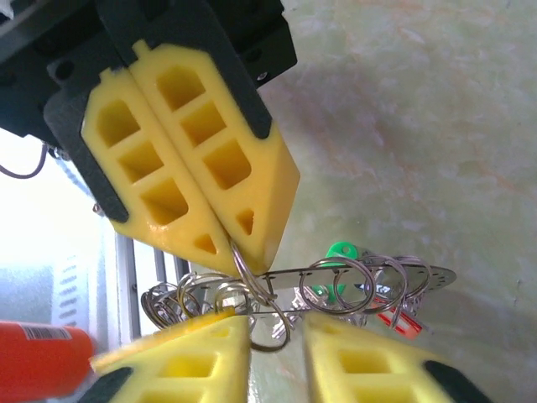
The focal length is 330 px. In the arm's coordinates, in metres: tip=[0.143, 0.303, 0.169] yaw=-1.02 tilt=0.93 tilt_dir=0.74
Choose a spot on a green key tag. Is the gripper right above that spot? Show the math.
Green key tag: pixel (341, 249)
Spot straight below the gripper: (331, 352)
Gap right in the picture ~ 0.016 m
Gap up in the picture ~ 0.070 m
Picture right, in the arm's axes = (cos(yaw), sin(yaw)) = (cos(-1.02), sin(-1.02)) = (0.523, -0.852)
Picture up, in the arm's axes = (-sin(yaw), cos(yaw)) = (0.852, 0.523)
Move = gap right * picture right + gap up * picture up = 0.016 * (0.523, -0.852) + 0.070 * (0.852, 0.523) = (0.068, 0.023) m
Goal = tip + move = (0.143, 0.303) + (0.068, 0.023) = (0.211, 0.326) m
Length of the move = sqrt(0.068**2 + 0.023**2) = 0.072 m
Lined up (within 0.02 m)? 0.072 >= 0.02, so no
